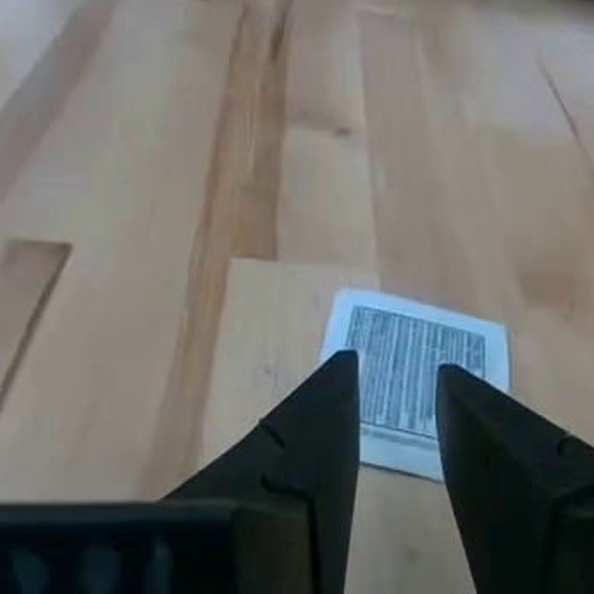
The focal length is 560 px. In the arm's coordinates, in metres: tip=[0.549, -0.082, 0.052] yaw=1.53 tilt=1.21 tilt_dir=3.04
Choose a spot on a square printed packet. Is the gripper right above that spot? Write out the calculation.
Square printed packet: pixel (417, 376)
Going straight down, the gripper lands at: (371, 457)
Offset right in the picture ~ 0.012 m
Offset up in the picture ~ 0.024 m
Picture right, in the arm's axes = (cos(yaw), sin(yaw)) = (cos(1.53), sin(1.53)) = (0.041, 0.999)
Picture up, in the arm's axes = (-sin(yaw), cos(yaw)) = (-0.999, 0.041)
Move = offset right * picture right + offset up * picture up = 0.012 * (0.041, 0.999) + 0.024 * (-0.999, 0.041) = (-0.023, 0.013) m
Goal = tip + move = (0.549, -0.082) + (-0.023, 0.013) = (0.526, -0.069) m
Distance to move = sqrt((-0.023)**2 + 0.013**2) = 0.026 m
Lined up (within 0.02 m)? 0.026 >= 0.02, so no
